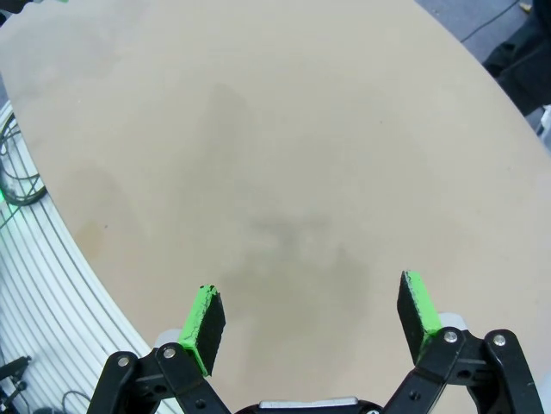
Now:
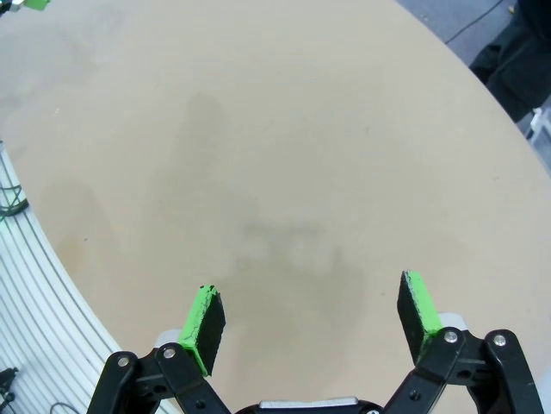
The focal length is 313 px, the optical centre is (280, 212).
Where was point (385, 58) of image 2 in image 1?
[400, 52]
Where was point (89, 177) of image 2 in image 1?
[110, 165]
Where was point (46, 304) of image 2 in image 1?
[62, 293]
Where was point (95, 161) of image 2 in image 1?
[116, 150]
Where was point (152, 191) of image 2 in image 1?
[174, 179]
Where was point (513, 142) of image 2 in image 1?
[524, 137]
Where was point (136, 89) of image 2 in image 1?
[156, 80]
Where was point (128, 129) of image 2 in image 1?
[149, 119]
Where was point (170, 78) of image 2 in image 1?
[190, 70]
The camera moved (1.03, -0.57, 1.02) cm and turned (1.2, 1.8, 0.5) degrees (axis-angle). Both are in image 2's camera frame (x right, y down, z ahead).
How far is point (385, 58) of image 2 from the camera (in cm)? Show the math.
Same point in image 1: (400, 52)
Lens distortion: too large to triangulate
Depth by eye ≈ 38.1 cm
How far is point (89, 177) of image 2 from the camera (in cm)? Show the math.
Same point in image 1: (110, 165)
Lens distortion: too large to triangulate
Depth by eye ≈ 33.7 cm
